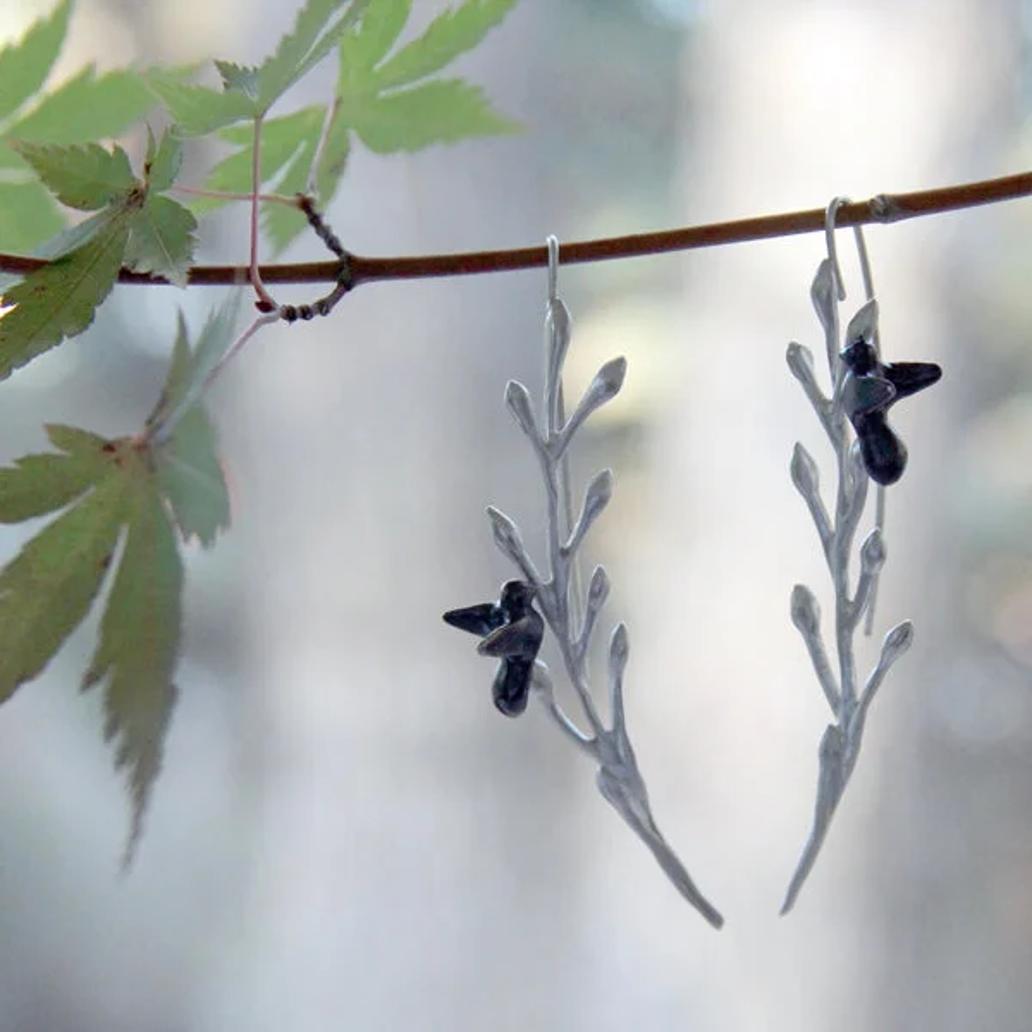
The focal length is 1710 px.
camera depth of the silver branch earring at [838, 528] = 15 cm.
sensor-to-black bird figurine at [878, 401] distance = 14 cm.
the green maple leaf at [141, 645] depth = 15 cm.
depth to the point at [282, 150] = 17 cm.
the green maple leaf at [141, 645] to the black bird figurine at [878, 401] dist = 7 cm.
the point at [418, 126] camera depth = 17 cm.
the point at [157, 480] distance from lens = 15 cm.
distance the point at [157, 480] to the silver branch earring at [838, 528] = 6 cm.
